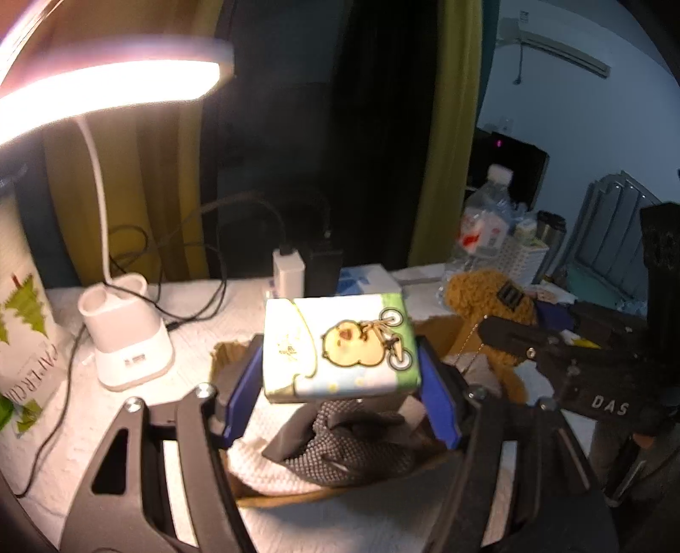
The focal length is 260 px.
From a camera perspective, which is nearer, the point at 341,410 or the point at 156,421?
the point at 156,421

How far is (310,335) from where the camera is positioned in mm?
103

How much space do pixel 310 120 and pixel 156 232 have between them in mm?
503

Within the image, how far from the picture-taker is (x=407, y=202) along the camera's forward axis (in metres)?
0.960

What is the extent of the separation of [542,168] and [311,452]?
1.900 meters

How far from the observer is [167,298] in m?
0.300

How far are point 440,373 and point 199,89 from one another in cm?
18.0

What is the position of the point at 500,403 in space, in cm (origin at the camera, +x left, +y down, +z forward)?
(-5.4, 4.2, 6.5)

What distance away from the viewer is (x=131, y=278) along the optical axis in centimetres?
22.3

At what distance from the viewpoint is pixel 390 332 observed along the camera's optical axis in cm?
10.6

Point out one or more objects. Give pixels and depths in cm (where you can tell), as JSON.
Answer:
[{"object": "tissue pack", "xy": [340, 345], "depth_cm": 10.1}, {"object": "cardboard box", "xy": [292, 499]}]

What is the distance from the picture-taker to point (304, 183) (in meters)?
0.731

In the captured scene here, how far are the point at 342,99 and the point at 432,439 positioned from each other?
2.689 feet

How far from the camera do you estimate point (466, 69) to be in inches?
24.26

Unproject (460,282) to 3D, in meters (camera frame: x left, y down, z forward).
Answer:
(-0.080, 0.005, 0.158)

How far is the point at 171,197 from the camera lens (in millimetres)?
370

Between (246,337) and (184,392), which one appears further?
(246,337)

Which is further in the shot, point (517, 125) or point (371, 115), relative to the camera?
point (517, 125)
